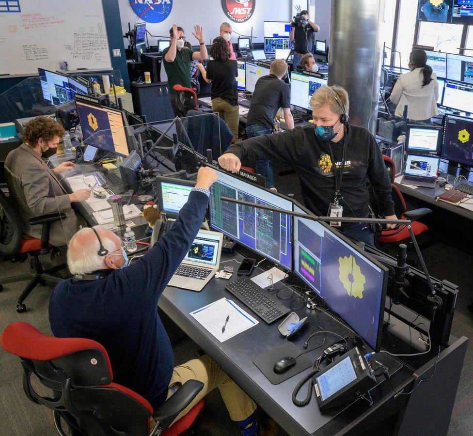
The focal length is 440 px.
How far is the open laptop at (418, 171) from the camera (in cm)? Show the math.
Edge pixels: (404, 168), (438, 172)
Actual span ≈ 28.2 cm
Span in pixels = √((438 − 404)² + (172 − 168)²) = 34 px
Distance from the camera = focal length × actual span ÷ span in pixels = 440 × 28.2 ÷ 34 = 364.9 cm
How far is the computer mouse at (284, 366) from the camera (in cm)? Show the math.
Edge pixels: (274, 372), (295, 357)
Actual span ≈ 10.3 cm
Span in pixels = √((295 − 274)² + (372 − 357)²) = 26 px
Distance from the camera = focal length × actual span ÷ span in pixels = 440 × 10.3 ÷ 26 = 174.3 cm
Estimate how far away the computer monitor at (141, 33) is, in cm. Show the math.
Edge pixels: (140, 22), (140, 43)
Actual span ≈ 35.9 cm
Span in pixels = 43 − 22 = 21 px
Distance from the camera = focal length × actual span ÷ span in pixels = 440 × 35.9 ÷ 21 = 752.2 cm
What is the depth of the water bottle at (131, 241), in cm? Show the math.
Edge pixels: (127, 226), (132, 252)
Actual span ≈ 16.3 cm
Span in pixels = √((132 − 127)² + (252 − 226)²) = 26 px
Distance from the camera = focal length × actual span ÷ span in pixels = 440 × 16.3 ÷ 26 = 275.8 cm
